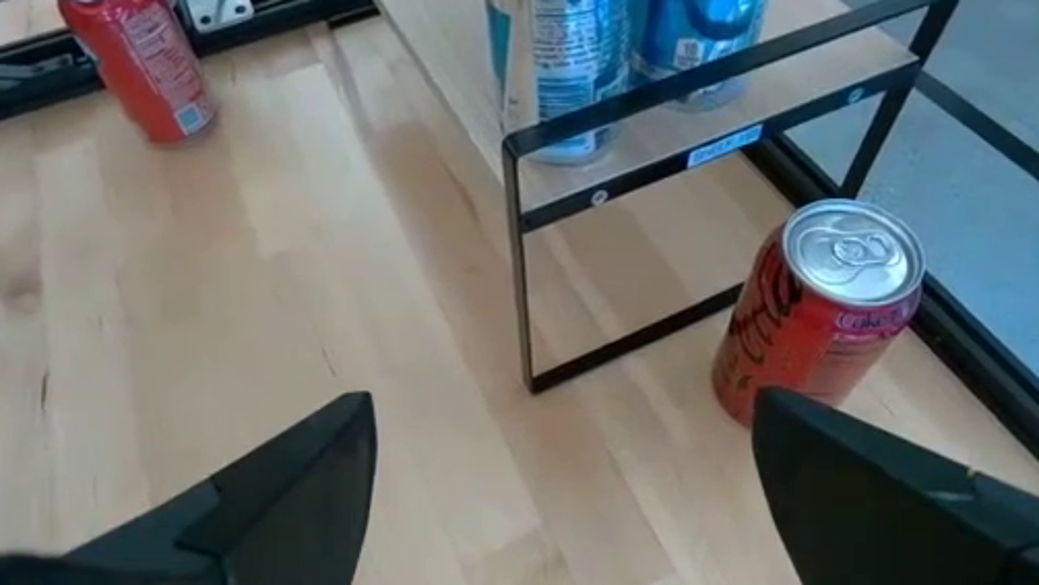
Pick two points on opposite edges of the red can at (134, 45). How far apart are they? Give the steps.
Actual span ≈ 6.3 cm
Endpoints: (98, 69), (176, 19)
Span in pixels = √((176 − 98)² + (69 − 19)²) = 93 px
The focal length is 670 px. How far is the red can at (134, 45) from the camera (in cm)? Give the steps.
Distance = focal length × actual span / span in pixels = 670 × 6.3 / 93 = 45.4 cm
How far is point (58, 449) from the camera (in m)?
0.38
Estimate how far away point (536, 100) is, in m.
0.24
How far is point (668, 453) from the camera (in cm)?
35.5
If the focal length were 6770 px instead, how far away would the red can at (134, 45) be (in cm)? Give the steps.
Distance = focal length × actual span / span in pixels = 6770 × 6.3 / 93 = 458.6 cm
